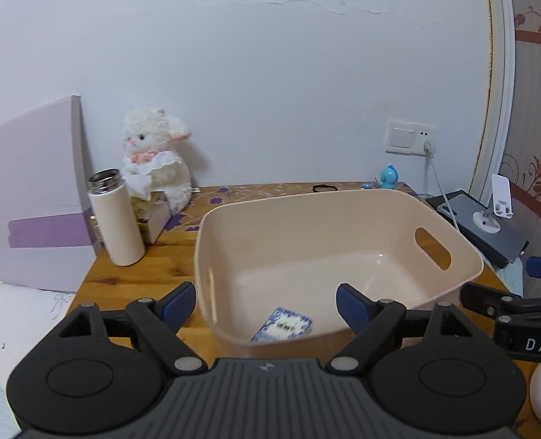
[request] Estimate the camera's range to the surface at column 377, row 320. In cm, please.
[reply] 8.2 cm
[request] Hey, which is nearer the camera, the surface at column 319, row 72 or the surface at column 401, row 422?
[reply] The surface at column 401, row 422
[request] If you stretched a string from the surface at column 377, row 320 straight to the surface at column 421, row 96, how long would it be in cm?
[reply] 70.8 cm
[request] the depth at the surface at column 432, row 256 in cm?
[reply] 40.9 cm
